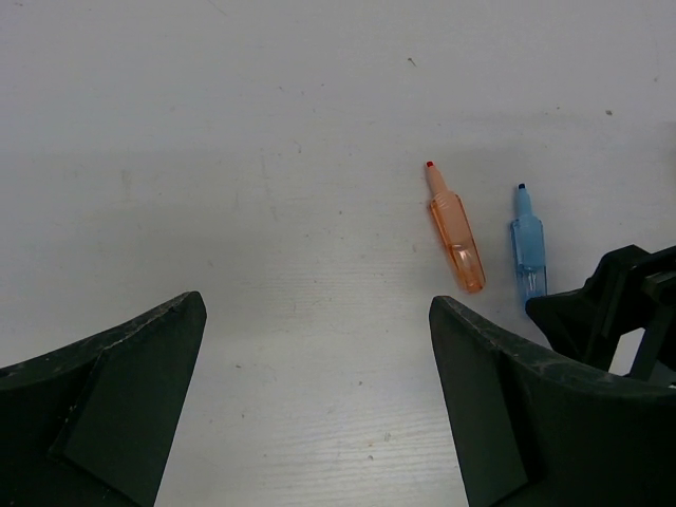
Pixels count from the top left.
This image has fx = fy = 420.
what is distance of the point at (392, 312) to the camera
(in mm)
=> Around 338 mm
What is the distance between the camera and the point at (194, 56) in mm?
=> Around 355 mm
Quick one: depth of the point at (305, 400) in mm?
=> Around 315 mm
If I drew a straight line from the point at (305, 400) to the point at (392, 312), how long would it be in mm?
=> Around 97 mm
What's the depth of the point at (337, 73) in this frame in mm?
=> Around 371 mm
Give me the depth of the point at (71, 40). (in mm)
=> Around 342 mm
